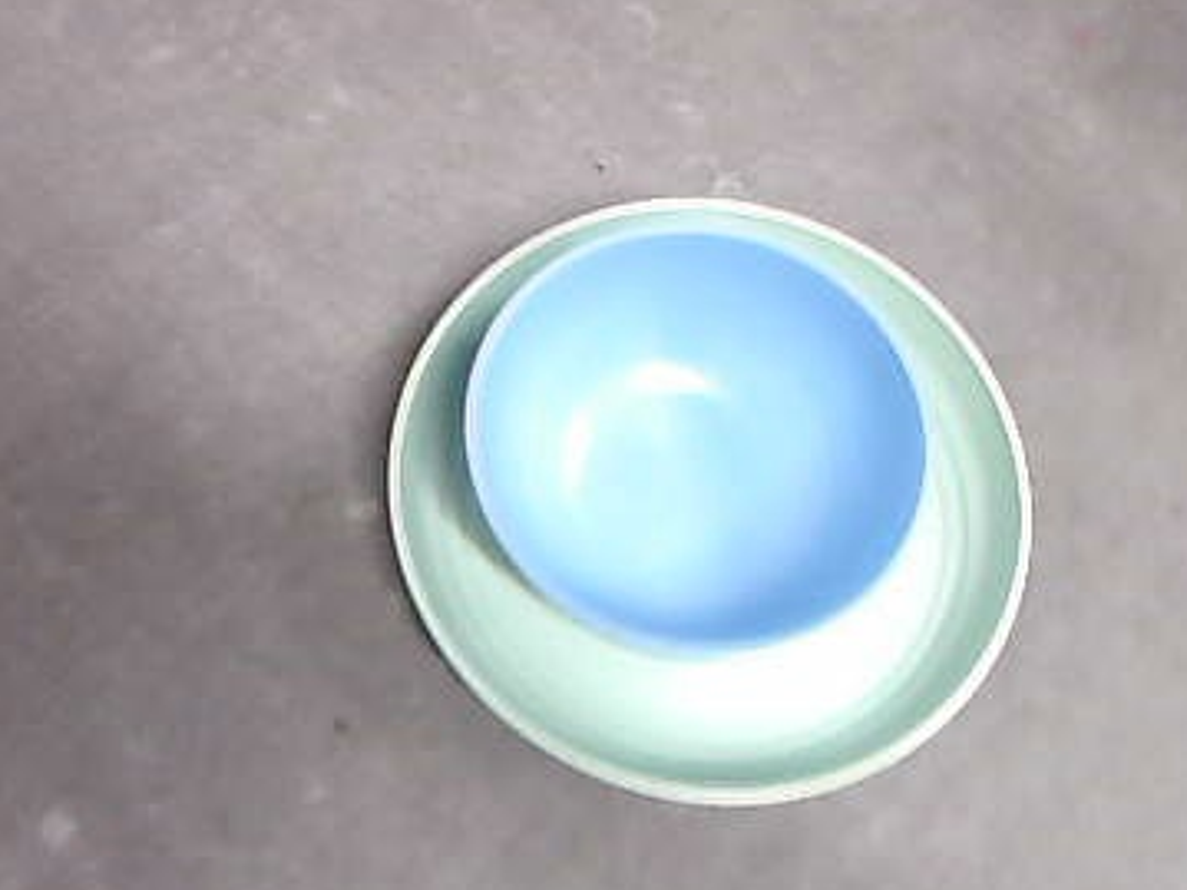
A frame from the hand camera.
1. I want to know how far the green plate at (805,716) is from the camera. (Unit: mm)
I'd estimate 468 millimeters.
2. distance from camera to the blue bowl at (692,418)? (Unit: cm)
I'd estimate 49.0 centimeters.
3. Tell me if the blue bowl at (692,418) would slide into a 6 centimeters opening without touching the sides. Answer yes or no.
No
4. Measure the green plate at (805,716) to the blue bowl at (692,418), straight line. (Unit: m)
0.104 meters or so.
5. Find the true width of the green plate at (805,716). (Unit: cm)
About 20.0 centimeters across.
